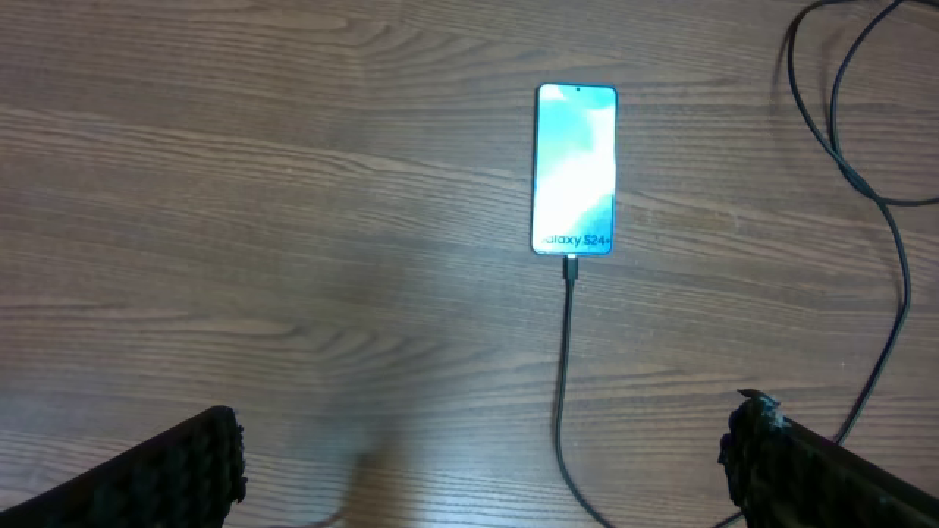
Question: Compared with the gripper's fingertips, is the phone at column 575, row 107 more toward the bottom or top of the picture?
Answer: top

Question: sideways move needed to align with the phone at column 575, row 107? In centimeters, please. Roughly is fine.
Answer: right by 10

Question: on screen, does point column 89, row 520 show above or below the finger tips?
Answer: below

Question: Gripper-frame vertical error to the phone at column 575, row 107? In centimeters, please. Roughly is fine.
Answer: up by 1

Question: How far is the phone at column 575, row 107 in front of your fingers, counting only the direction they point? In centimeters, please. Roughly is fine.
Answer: 39

